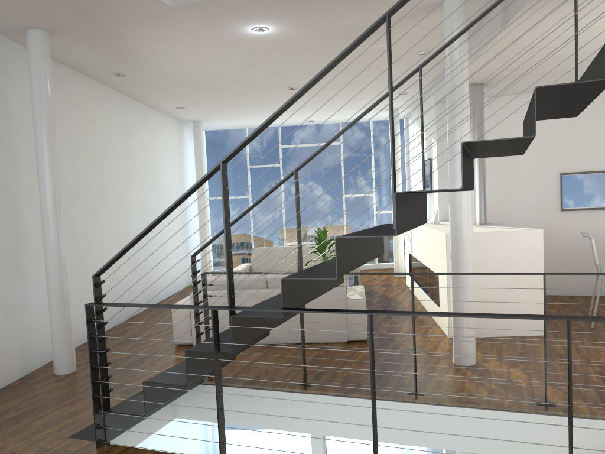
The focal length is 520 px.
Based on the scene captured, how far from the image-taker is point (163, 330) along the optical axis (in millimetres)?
4963

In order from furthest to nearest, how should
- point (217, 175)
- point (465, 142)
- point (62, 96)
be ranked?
point (217, 175), point (62, 96), point (465, 142)

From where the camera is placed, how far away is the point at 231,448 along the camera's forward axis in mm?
8330

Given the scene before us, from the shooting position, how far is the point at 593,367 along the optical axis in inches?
132

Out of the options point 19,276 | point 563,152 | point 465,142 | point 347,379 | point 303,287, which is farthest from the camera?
point 563,152

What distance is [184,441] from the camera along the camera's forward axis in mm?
7009

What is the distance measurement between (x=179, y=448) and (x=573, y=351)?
5.05 m

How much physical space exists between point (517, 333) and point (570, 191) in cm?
230

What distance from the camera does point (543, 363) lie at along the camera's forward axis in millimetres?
3469

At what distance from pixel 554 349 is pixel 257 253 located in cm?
408

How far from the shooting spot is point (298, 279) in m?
2.37

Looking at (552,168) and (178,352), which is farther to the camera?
(552,168)

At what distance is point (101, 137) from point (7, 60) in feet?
4.71

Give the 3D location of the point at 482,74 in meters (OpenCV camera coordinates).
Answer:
(1.60, -1.48, 4.67)

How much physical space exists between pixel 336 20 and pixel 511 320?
8.67 ft

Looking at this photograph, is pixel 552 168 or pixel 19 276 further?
pixel 552 168

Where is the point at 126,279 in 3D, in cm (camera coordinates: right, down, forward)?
(-187, 41, 554)

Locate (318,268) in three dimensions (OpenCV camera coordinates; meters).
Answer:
(0.07, 0.13, 2.43)

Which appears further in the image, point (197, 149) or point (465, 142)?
point (197, 149)

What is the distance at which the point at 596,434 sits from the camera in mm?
2651

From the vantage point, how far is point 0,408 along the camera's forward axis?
3.14 m

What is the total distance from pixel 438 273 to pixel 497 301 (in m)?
1.49

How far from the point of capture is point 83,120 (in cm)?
477
